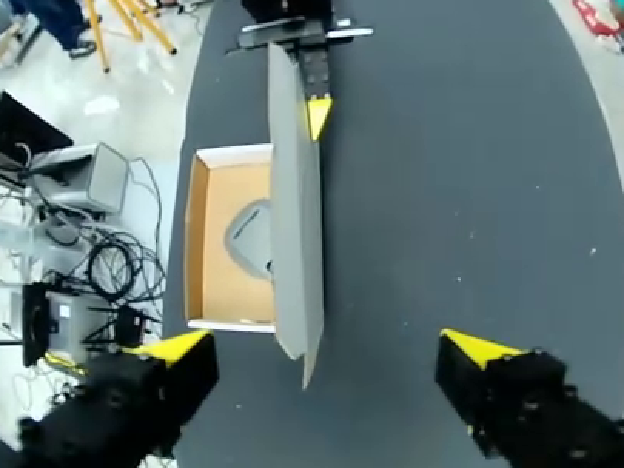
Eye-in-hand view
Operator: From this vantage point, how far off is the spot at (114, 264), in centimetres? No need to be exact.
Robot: 105 centimetres
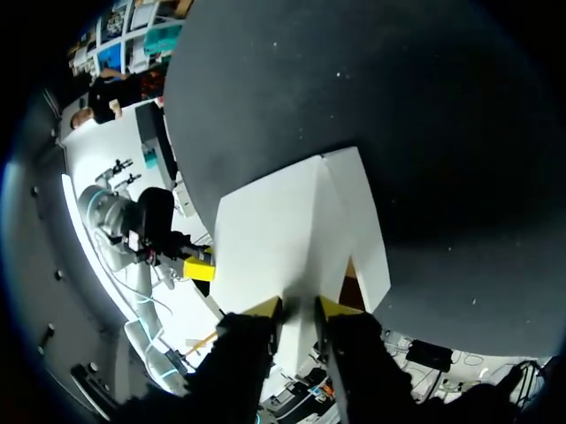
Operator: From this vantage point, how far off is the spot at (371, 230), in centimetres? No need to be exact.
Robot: 13 centimetres
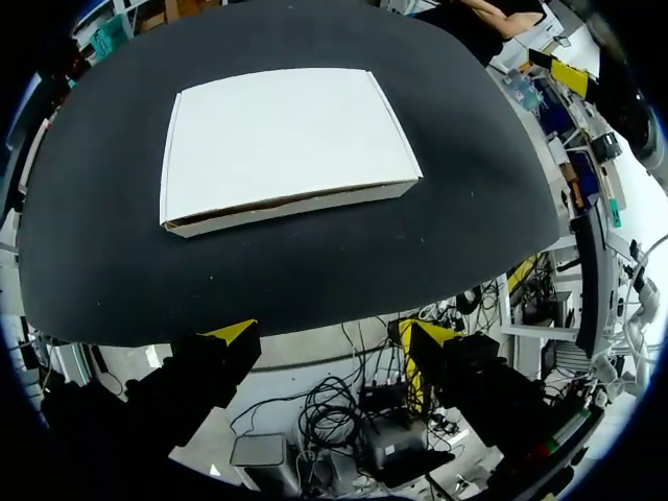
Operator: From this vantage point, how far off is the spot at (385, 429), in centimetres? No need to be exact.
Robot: 63 centimetres
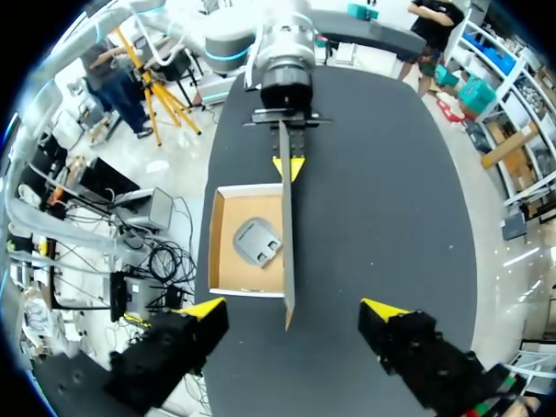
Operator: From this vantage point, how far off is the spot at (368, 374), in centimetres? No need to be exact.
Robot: 25 centimetres
